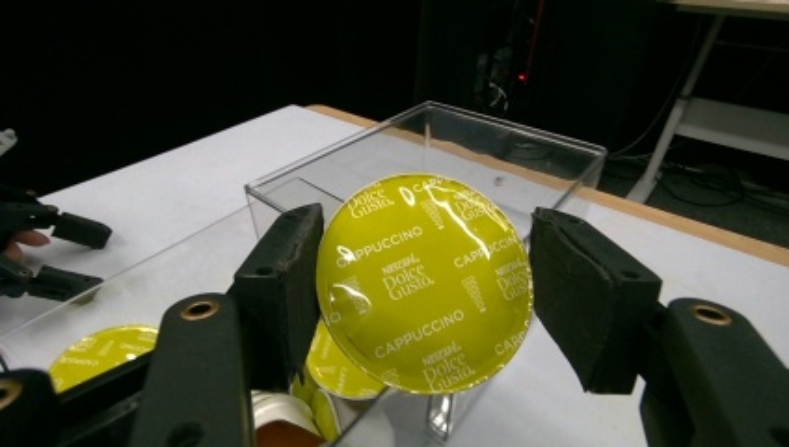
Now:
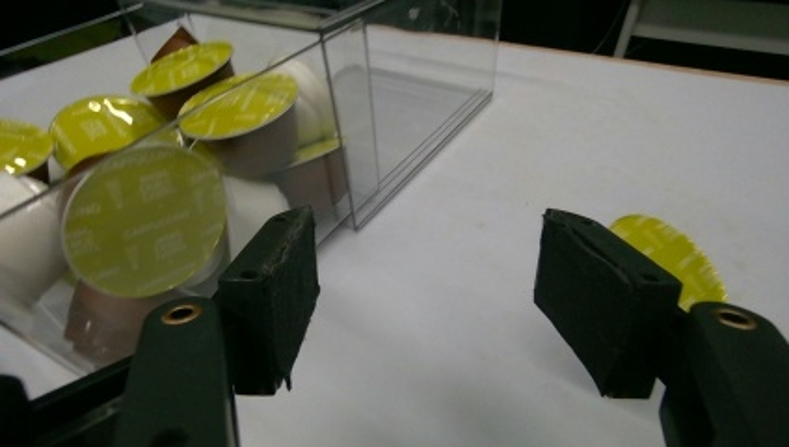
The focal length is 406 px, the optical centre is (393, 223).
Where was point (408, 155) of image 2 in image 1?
hidden
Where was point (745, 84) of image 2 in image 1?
out of view
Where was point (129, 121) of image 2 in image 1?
hidden
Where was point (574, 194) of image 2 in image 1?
hidden
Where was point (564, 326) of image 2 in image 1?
on the gripper
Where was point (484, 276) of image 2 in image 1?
out of view
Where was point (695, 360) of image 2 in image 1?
on the gripper
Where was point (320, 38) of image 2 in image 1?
hidden
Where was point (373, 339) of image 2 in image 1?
out of view
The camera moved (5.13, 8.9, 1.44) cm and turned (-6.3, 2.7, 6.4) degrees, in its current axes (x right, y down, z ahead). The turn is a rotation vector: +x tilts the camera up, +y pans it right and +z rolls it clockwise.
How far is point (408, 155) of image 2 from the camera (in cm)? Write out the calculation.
Same point in image 1: hidden, so can't triangulate
Estimated depth ≈ 24.9 cm
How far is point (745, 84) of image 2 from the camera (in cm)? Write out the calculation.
Same point in image 1: out of view, so can't triangulate
Estimated depth ≈ 33.4 cm
